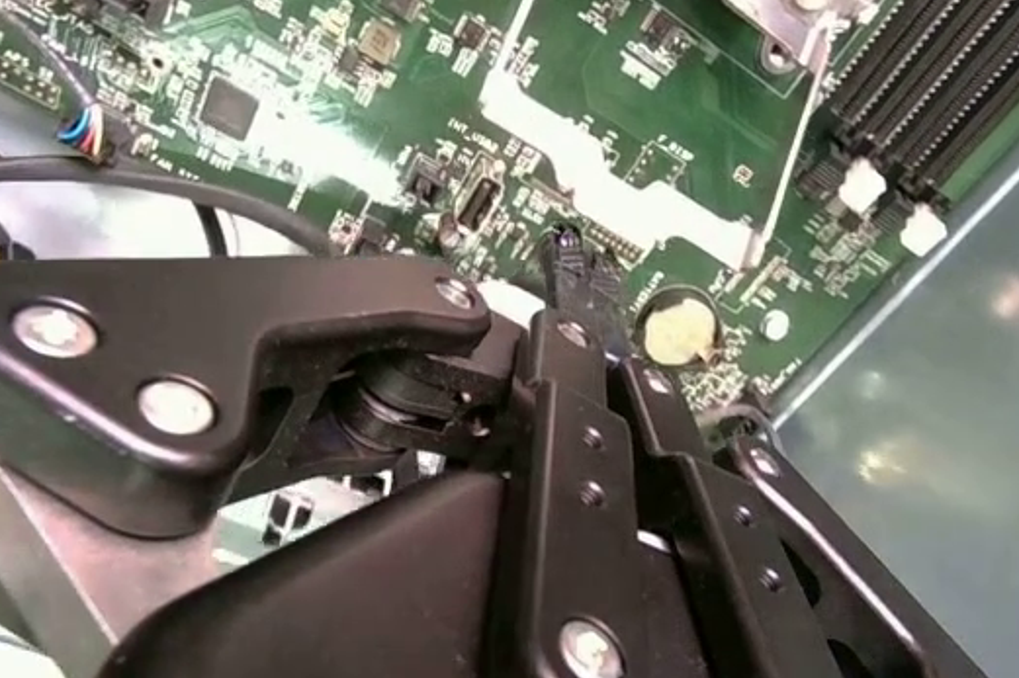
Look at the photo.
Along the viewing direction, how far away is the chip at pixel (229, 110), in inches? 6.8
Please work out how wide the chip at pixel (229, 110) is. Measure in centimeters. 1.1
